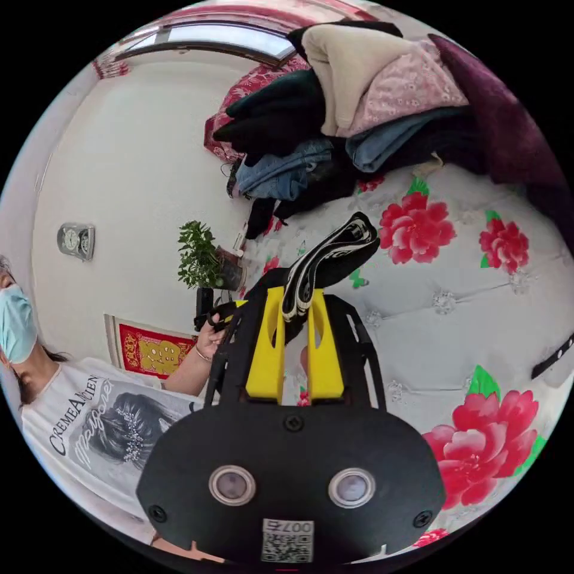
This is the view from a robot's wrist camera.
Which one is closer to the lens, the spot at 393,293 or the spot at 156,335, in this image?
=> spot at 393,293
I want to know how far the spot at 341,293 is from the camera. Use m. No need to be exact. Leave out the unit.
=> 0.32
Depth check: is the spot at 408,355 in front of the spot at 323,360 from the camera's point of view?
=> No
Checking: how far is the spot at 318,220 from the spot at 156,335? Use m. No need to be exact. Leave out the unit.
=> 1.81
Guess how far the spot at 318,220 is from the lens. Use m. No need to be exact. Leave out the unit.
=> 0.44
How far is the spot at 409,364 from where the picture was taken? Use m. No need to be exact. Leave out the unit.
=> 0.18
